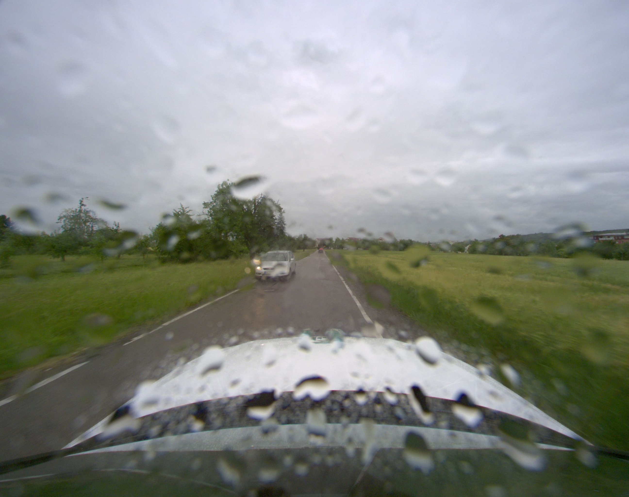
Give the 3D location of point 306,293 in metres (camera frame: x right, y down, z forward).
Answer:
(-0.41, 1.56, 8.05)

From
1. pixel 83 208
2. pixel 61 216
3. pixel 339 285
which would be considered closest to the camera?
pixel 339 285

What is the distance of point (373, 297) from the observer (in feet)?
24.3

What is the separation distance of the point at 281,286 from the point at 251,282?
2021 millimetres

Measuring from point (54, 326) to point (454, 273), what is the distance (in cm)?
1375

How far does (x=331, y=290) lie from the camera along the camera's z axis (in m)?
8.61

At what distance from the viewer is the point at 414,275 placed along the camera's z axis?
8.12 m

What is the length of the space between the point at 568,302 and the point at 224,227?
23.6 m

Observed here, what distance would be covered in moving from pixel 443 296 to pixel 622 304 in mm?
4298

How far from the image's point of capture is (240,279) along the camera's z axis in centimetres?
1128

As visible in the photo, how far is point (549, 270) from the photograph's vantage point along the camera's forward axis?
1231 centimetres

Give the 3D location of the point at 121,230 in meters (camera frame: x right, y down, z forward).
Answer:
(-22.73, -1.91, 27.06)

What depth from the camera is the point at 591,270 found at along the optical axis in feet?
40.1

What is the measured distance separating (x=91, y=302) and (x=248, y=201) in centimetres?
2000

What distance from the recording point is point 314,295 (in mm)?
7606

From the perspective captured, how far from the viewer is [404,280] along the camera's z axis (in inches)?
284

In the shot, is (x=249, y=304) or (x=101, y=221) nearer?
(x=249, y=304)

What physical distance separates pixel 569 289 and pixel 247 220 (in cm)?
2265

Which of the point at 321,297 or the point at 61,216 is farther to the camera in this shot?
the point at 61,216

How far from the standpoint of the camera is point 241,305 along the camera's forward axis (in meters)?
6.50

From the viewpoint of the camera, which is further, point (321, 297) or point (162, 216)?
point (162, 216)

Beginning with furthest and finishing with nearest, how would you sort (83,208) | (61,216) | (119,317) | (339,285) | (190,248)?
(190,248) > (83,208) > (61,216) > (339,285) > (119,317)

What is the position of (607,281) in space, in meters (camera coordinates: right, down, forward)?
(10.78, 1.28, 8.78)
